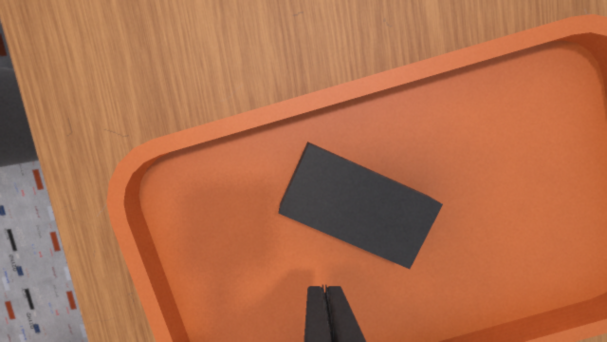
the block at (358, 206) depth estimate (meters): 0.172
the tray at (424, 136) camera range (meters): 0.188
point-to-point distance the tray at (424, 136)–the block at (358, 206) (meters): 0.053
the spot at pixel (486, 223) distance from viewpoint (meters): 0.196
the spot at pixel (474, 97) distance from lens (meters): 0.186
